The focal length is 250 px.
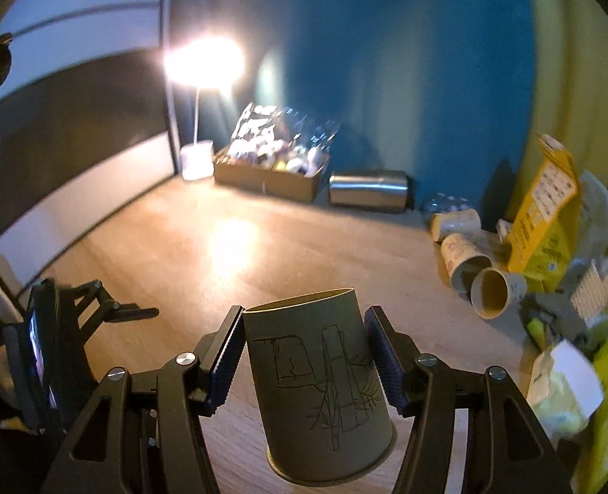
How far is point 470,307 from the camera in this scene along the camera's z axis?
1.034ft

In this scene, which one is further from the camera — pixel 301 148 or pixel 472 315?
pixel 301 148

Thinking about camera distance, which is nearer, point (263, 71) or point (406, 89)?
point (406, 89)

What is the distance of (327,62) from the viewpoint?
1.383 ft

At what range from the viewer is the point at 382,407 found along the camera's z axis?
0.307 ft

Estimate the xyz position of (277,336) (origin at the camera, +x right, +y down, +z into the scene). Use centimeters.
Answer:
(-1.0, 3.3, 8.8)

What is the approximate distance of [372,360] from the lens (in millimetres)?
97

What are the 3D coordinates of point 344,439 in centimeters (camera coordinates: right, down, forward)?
(1.6, 7.8, 7.9)

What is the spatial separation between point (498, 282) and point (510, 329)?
0.081 meters

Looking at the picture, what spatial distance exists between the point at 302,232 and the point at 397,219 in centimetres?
20.3

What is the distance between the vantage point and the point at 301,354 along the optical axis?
8.5cm

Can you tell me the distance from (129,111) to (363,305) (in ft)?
2.044

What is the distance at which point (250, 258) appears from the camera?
39.1 cm

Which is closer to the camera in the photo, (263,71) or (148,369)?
(148,369)

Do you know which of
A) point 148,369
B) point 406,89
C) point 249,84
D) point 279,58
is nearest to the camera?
point 148,369

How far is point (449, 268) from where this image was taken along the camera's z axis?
0.340m

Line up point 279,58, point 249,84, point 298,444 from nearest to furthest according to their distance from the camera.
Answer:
1. point 298,444
2. point 279,58
3. point 249,84

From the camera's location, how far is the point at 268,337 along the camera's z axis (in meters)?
0.089

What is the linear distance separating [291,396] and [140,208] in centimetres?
57.5

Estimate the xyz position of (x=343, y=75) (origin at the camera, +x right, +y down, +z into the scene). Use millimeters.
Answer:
(82, -360, 433)

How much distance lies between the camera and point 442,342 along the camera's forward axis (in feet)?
0.906

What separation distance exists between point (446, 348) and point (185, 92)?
0.767 metres

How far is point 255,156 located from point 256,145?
29 millimetres
